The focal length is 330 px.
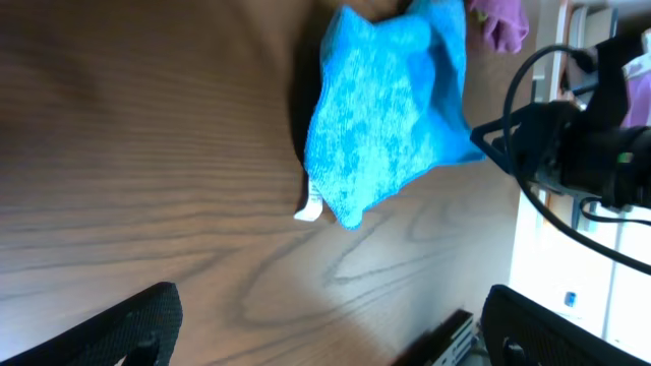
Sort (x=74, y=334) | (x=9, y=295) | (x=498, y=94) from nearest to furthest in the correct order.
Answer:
(x=74, y=334) → (x=9, y=295) → (x=498, y=94)

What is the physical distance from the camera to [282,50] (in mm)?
222

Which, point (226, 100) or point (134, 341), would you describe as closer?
point (134, 341)

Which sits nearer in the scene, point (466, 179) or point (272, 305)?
point (272, 305)

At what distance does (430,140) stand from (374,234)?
0.428ft

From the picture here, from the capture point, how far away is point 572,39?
104.7cm

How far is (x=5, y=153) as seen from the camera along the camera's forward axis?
5.03 inches

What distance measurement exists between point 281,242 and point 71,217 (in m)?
0.129

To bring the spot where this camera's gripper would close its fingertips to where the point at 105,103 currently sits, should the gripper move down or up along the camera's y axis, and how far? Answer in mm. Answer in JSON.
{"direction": "up", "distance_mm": 71}

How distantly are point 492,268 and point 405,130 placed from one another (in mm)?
539

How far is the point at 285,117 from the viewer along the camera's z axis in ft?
0.758

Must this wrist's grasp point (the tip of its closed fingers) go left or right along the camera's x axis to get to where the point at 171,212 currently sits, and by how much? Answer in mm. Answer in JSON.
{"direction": "left", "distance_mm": 85}

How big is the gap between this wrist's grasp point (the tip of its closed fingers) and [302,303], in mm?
185

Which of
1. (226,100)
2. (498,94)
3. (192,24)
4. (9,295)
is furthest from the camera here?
(498,94)

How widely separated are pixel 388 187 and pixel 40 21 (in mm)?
273

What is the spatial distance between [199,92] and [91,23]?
55mm

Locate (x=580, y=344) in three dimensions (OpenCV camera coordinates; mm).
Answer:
(47, 30, 61)

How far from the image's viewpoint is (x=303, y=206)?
10.07 inches

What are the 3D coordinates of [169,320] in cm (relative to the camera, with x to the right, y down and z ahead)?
(-4.4, 3.8, 9.2)

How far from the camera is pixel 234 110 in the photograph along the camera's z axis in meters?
0.201

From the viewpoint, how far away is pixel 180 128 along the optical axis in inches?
7.00

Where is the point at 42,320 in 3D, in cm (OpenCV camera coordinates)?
(-12.5, 6.0, 14.2)

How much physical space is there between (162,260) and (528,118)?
11.68 inches

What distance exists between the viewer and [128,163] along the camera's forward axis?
16.1 centimetres

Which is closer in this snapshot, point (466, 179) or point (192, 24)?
point (192, 24)

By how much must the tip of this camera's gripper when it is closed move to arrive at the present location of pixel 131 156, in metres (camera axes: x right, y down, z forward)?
(-0.096, -0.047, 0.066)

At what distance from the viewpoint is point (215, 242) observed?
0.201 metres
